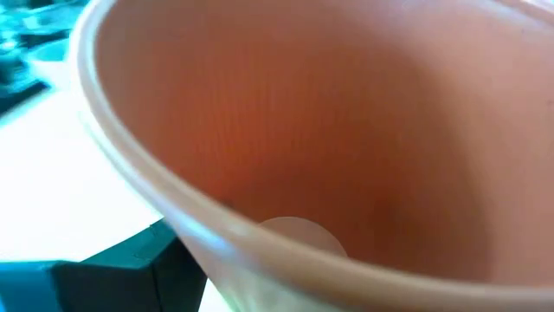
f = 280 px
**What is the Euclidean distance between point [15, 236] and point [186, 282] (cm)? Tell me briefly.**
roughly 29.1 cm

**What is the Euclidean distance between point [181, 243] and point [16, 223] (cm)? Tell me briefly.**
roughly 31.0 cm

**What is the Euclidean distance between point [136, 228] and point [135, 249] (cm)? Tell me briefly.**
roughly 22.5 cm

**how far away is point [30, 201] from the camera in this shot
Use cm. Tell me briefly.**
29.3 cm or so.

**What depth would a depth sensor at the camera report for point [181, 243] (cm)? Tell me briefly.**
About 6.7 cm.

**Point [135, 249] or point [136, 228], which one's closer? Tell me briefly.**
It looks like point [135, 249] is nearer.

**Would point [15, 236] be more than 10 cm from the camera in this shot? Yes or no?**
Yes

